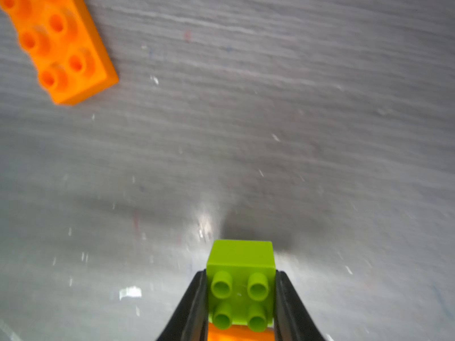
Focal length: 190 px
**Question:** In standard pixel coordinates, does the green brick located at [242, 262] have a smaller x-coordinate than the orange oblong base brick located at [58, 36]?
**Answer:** no

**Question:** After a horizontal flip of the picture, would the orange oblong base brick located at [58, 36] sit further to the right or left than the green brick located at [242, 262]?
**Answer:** right

